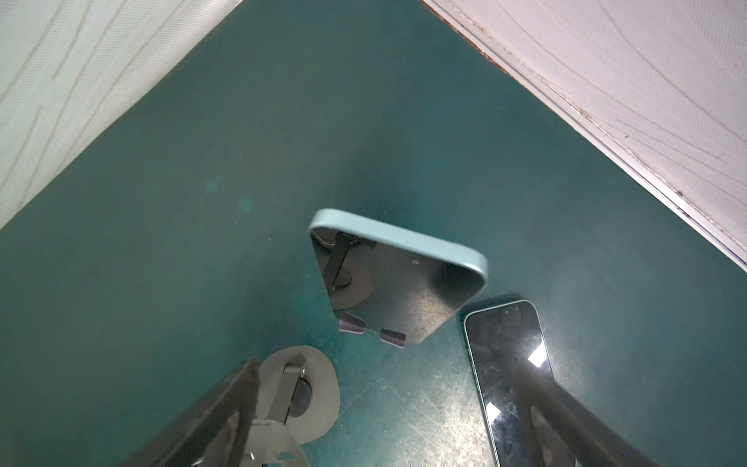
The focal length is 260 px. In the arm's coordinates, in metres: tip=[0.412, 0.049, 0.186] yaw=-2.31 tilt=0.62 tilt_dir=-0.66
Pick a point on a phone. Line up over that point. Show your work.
Phone: at (502, 328)
Going straight down, the gripper lands at: (391, 327)
Error right in the picture ≈ 0.106 m
Error up in the picture ≈ -0.016 m
Picture right, in the arm's axes = (cos(yaw), sin(yaw)) = (cos(-2.31), sin(-2.31)) = (-0.674, -0.739)
Picture up, in the arm's axes = (-sin(yaw), cos(yaw)) = (0.739, -0.674)
Move = error right × picture right + error up × picture up = 0.106 × (-0.674, -0.739) + (-0.016) × (0.739, -0.674) = (-0.083, -0.068) m
New position = tip + move = (0.412, 0.049) + (-0.083, -0.068) = (0.329, -0.019) m
Distance to move = √((-0.083)² + (-0.068)²) = 0.107 m
Already lined up (within 0.02 m)? 0.107 ≥ 0.02, so no
